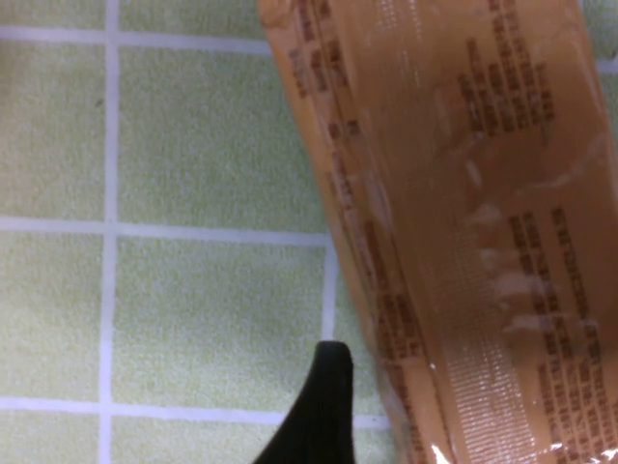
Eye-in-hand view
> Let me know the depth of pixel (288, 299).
Approximately 0.128 meters
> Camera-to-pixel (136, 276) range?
Approximately 0.126 meters
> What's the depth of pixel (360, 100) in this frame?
Approximately 0.111 meters
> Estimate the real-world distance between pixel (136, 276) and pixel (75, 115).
Approximately 0.036 meters
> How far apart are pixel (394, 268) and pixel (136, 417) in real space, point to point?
Approximately 0.067 meters
